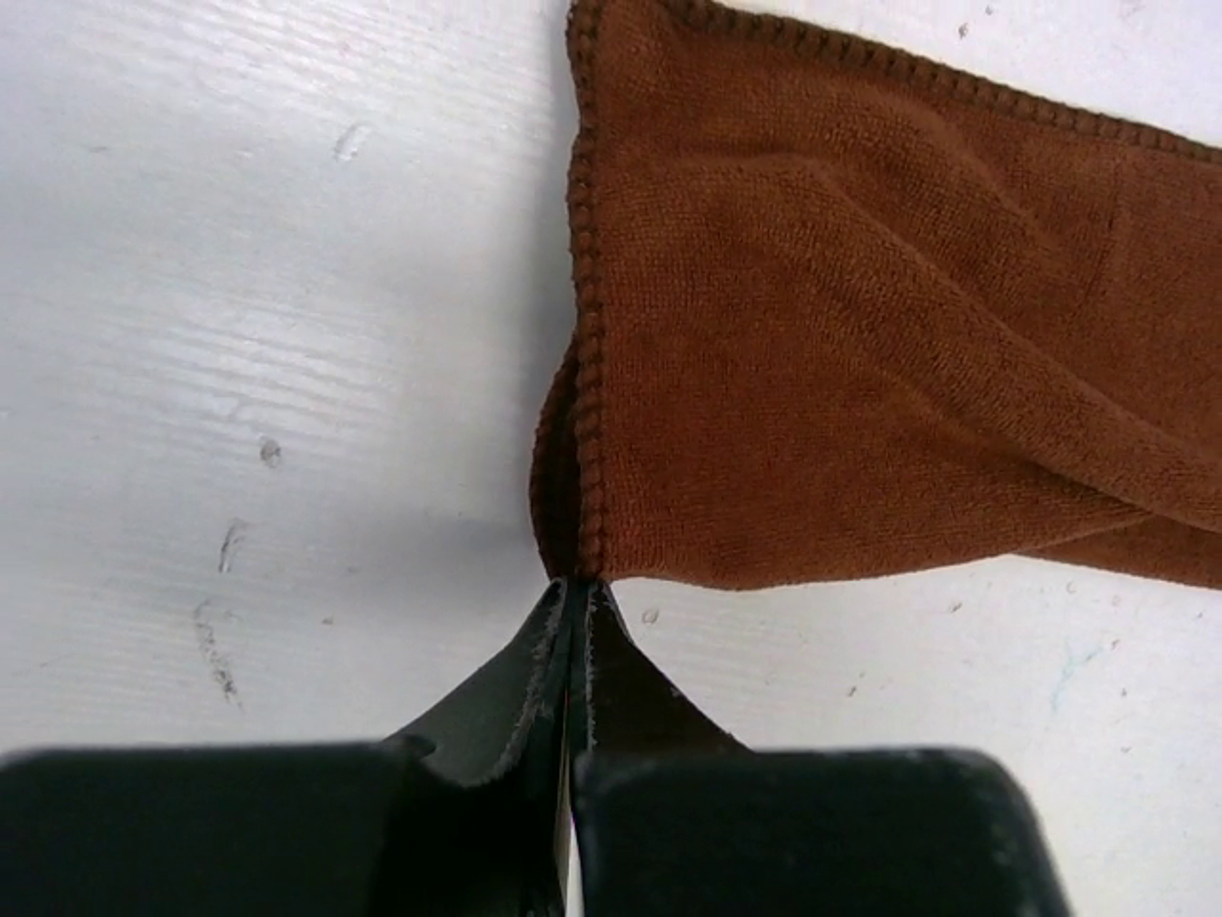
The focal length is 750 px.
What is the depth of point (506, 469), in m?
0.161
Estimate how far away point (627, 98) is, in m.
0.140
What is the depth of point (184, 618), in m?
0.156
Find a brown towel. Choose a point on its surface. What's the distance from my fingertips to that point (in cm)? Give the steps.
Where the fingertips would meet: at (582, 588), depth ≈ 14.8 cm
Brown towel: at (902, 297), depth ≈ 15.5 cm
Ahead = object depth - fingertip depth = 15.5 - 14.8 = 0.7 cm
Right of the fingertips ≈ 6.7 cm
Down from the fingertips ≈ -6.0 cm
Distance = √(ahead² + right² + down²) = √(0.7² + 6.7² + (-6.0)²) = 9.0 cm
